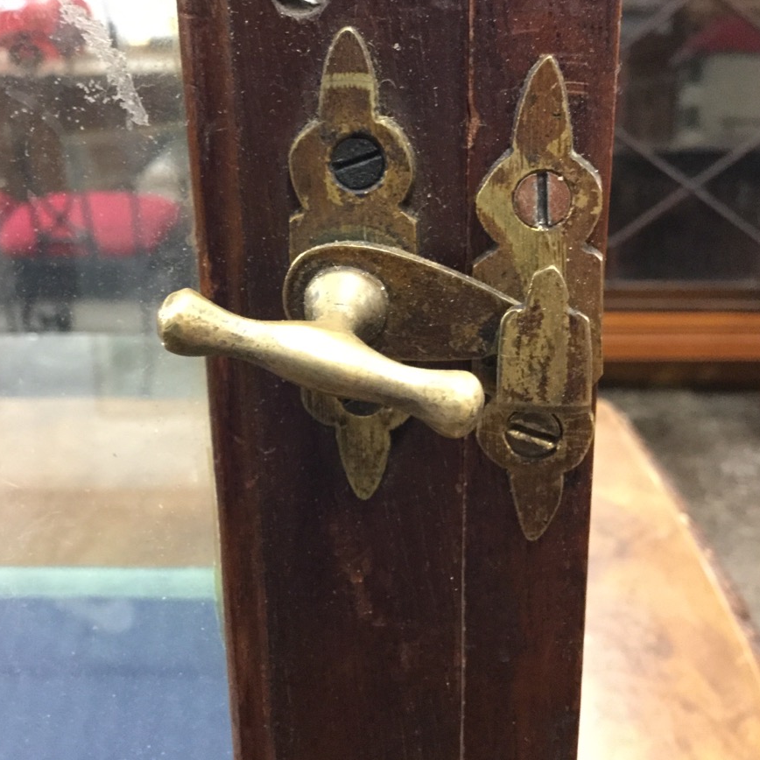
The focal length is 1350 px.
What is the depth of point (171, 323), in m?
0.168
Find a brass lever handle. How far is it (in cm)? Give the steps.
Pixel: (328, 350)
Opposite edges: (163, 303), (483, 395)
Size in the image = √((483 − 163)² + (395 − 303)²) = 333 px
Actual size ≈ 4.1 cm
Distance = focal length × actual size ÷ size in the image = 1350 × 4.1 ÷ 333 = 16.6 cm
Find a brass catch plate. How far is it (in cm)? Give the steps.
Pixel: (552, 298)
Opposite edges: (535, 539), (545, 55)
Size in the image = √((545 − 535)² + (539 − 55)²) = 484 px
Actual size ≈ 6.6 cm
Distance = focal length × actual size ÷ size in the image = 1350 × 6.6 ÷ 484 = 18.4 cm
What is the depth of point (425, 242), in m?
0.188
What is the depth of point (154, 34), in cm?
21.4
